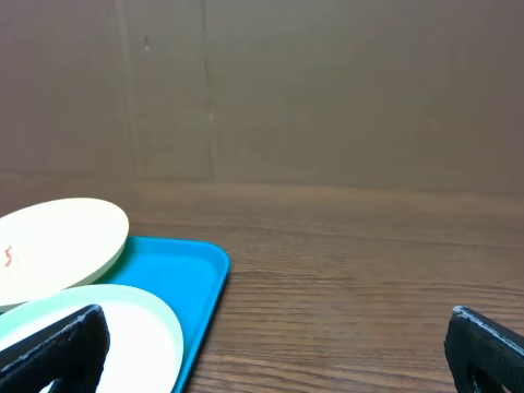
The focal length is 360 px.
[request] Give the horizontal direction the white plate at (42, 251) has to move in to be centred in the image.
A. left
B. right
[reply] B
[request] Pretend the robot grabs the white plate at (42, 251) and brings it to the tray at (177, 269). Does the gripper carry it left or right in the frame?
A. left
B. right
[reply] B
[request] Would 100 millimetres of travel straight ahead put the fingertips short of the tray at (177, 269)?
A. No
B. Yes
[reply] B
